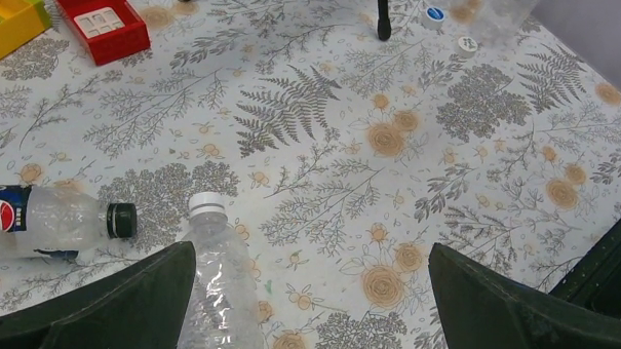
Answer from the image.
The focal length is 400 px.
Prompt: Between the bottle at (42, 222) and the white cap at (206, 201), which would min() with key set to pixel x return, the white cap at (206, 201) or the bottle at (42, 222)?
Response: The bottle.

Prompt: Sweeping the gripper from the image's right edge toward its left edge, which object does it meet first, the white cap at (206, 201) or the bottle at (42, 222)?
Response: The white cap.

